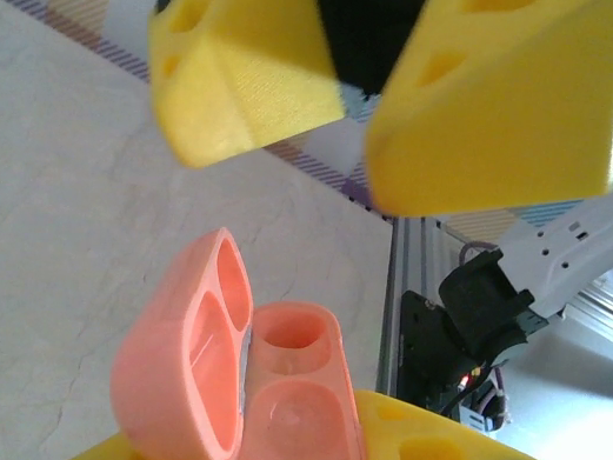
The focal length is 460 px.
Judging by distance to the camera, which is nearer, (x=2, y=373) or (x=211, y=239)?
(x=211, y=239)

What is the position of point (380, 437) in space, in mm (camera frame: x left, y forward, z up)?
(-11, 70, -32)

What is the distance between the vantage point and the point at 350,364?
1.500 feet

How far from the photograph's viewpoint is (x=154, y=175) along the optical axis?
515mm

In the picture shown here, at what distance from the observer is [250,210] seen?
1.813 ft

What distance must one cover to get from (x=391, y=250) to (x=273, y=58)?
0.555m

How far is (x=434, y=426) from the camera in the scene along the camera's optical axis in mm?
73

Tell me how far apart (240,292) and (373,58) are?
0.283 feet

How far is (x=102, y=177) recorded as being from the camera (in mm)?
474

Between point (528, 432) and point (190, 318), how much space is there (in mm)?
566

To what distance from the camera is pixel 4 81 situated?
50.4 cm

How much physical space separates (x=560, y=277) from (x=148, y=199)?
0.395 meters

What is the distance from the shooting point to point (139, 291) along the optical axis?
39.9 centimetres

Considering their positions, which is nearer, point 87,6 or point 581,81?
point 581,81

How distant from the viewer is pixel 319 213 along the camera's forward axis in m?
0.617

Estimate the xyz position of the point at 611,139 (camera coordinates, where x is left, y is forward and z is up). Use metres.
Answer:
(-0.041, 0.063, 0.012)

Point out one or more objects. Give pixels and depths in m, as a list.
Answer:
- salmon-pink plastic charging case (292, 431): 0.074 m

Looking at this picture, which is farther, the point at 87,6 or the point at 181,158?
the point at 87,6
